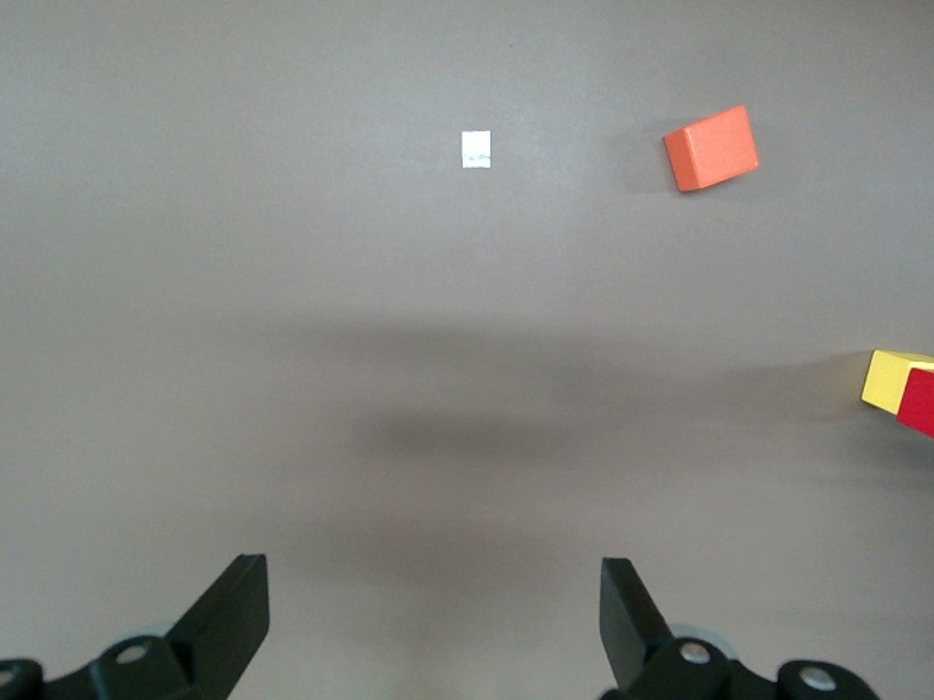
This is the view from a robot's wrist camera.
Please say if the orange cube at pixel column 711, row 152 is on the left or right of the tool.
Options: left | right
right
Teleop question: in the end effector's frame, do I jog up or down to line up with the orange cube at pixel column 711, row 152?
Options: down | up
up
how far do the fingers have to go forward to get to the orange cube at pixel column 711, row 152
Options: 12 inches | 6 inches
12 inches
